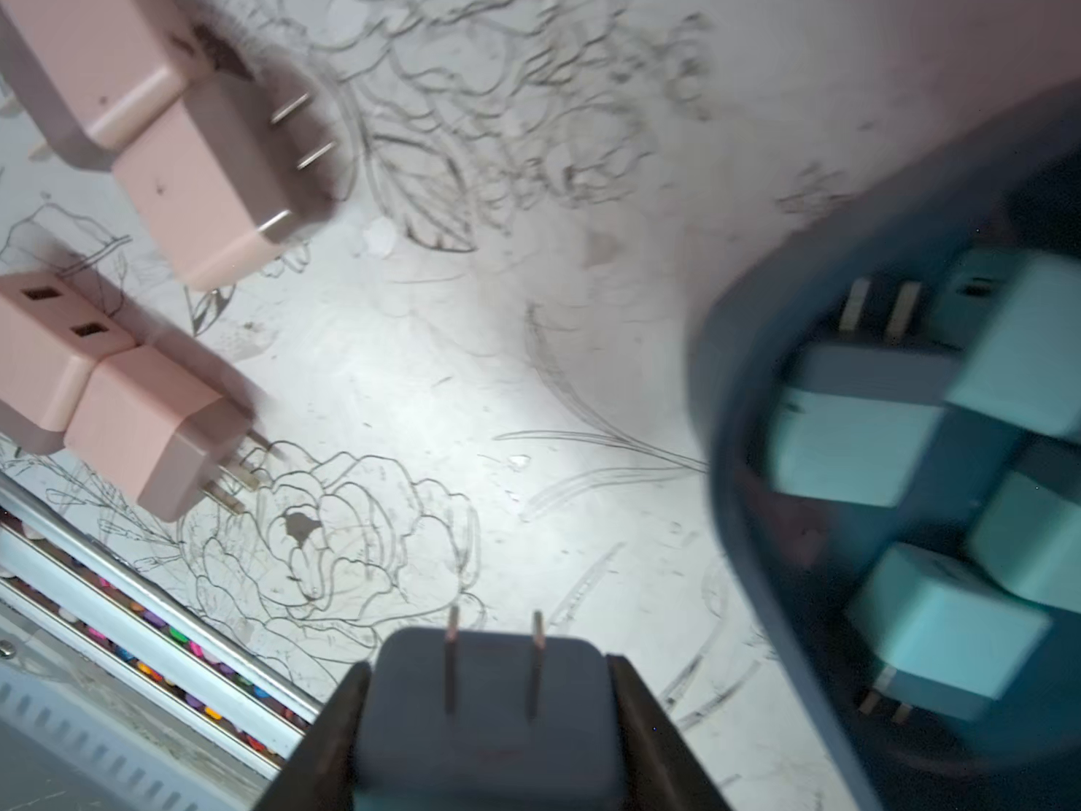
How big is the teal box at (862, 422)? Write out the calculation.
Real span: about 4.4 cm
Opposite edges: (773, 411), (935, 431)
Span in the image = sqrt((935 - 773)^2 + (431 - 411)^2) = 163 px
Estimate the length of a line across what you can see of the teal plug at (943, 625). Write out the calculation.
Real span: about 4.8 cm
Opposite edges: (900, 700), (974, 573)
Span in the image = sqrt((974 - 900)^2 + (700 - 573)^2) = 147 px
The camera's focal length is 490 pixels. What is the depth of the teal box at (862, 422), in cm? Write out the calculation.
Depth = focal length * real span / span in the image = 490 * 4.4 / 163 = 13.2 cm
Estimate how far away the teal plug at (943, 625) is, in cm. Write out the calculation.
Depth = focal length * real span / span in the image = 490 * 4.8 / 147 = 16.0 cm
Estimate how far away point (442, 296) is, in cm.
16.7
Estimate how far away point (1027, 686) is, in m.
0.194
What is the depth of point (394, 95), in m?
0.149
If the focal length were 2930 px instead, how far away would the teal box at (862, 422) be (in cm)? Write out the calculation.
Depth = focal length * real span / span in the image = 2930 * 4.4 / 163 = 79.1 cm
